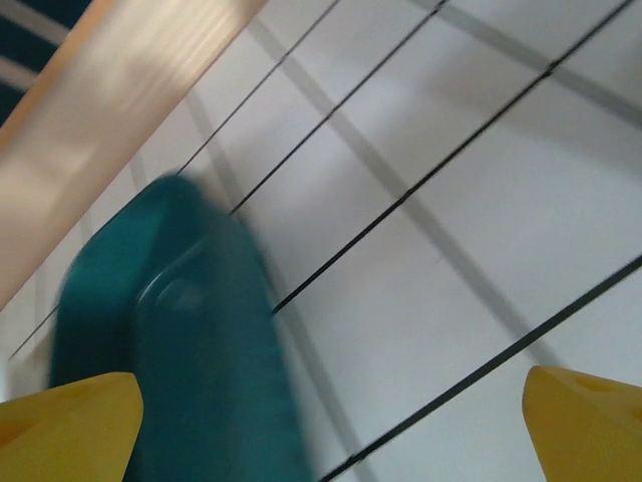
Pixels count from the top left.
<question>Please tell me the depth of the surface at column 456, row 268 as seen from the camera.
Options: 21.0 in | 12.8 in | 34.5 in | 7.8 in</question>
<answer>7.8 in</answer>
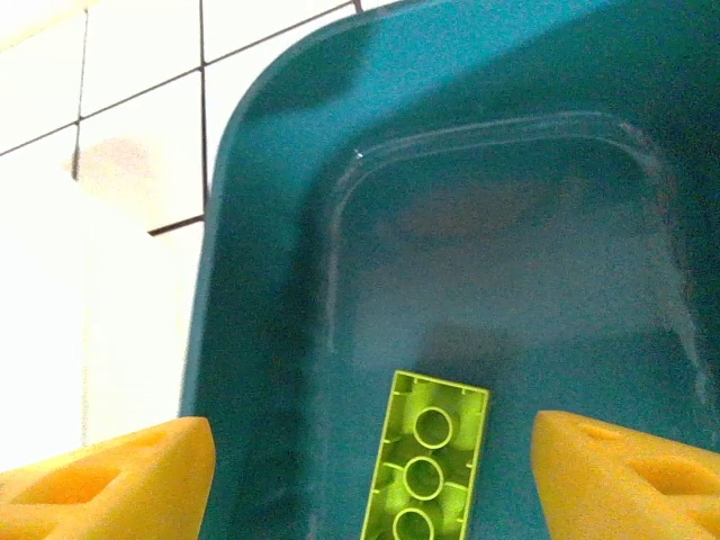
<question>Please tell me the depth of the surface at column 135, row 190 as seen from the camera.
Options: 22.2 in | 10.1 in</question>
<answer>10.1 in</answer>
